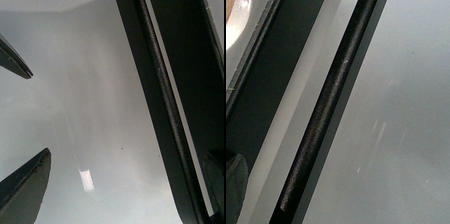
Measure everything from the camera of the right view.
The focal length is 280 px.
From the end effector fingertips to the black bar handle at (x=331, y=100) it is 1.1 inches.
